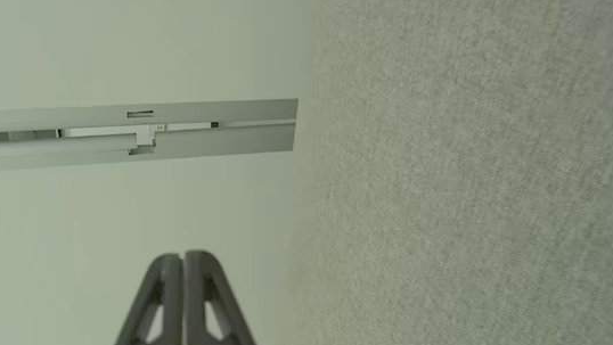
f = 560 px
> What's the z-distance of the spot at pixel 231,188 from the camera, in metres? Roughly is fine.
0.84 m
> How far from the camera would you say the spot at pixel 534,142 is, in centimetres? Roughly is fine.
21 cm
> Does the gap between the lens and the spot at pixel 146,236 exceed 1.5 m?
No
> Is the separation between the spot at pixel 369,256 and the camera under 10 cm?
No
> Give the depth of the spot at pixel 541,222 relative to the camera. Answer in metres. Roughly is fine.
0.21 m
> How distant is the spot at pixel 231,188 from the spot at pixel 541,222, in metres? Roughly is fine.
0.65 m
